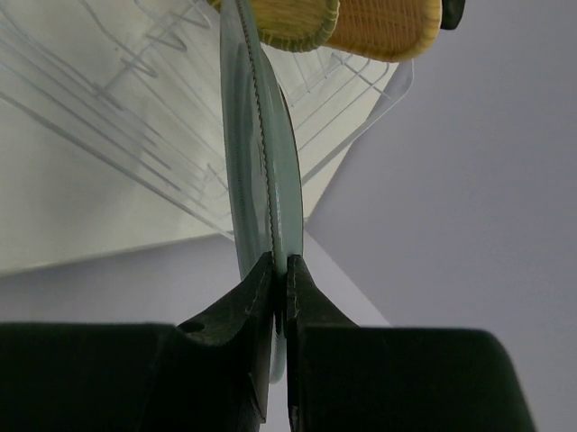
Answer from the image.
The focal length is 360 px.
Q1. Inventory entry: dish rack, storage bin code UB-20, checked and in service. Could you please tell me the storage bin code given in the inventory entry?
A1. UB-20

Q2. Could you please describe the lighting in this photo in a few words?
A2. Dim, with soft shadows

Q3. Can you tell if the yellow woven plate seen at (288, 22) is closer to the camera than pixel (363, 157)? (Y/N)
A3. Y

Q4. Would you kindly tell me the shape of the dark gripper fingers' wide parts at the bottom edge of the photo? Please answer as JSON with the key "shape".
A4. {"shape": "blocky"}

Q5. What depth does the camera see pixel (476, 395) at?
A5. roughly 29 mm

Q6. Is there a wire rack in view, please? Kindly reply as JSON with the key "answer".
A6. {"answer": "yes"}

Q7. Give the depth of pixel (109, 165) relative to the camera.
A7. roughly 400 mm

